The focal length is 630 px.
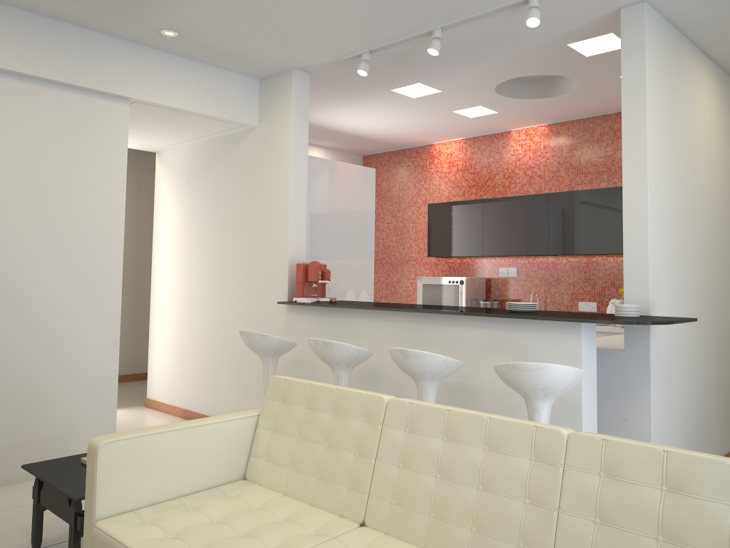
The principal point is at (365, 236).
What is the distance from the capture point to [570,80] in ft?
19.5

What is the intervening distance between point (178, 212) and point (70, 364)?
236cm

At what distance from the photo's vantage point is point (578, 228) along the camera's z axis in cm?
644

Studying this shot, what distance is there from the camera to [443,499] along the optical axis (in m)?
2.27

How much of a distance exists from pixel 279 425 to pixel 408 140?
18.5ft

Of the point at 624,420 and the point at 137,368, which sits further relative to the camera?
the point at 137,368

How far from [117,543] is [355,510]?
0.89m

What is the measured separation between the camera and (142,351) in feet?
28.0

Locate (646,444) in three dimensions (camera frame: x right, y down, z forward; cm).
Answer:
(84, 62, 189)

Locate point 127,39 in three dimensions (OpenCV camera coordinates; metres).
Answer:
(-1.80, -1.50, 4.80)

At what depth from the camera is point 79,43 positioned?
4557mm

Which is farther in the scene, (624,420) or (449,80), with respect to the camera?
(449,80)

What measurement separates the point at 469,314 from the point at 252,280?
2.38 metres

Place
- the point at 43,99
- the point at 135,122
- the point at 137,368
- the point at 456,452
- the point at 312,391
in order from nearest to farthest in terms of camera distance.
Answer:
the point at 456,452 → the point at 312,391 → the point at 43,99 → the point at 135,122 → the point at 137,368

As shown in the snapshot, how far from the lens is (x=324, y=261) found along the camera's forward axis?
582 cm

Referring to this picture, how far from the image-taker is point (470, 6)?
4.13 metres

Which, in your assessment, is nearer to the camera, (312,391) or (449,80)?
(312,391)

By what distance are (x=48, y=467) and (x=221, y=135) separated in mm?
3565

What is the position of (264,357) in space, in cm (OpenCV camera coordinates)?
(-75, 91, 475)

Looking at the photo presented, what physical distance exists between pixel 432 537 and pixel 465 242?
5315 millimetres

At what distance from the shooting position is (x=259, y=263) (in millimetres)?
5558

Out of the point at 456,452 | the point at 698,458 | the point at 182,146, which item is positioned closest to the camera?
the point at 698,458

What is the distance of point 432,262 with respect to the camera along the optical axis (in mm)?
8142
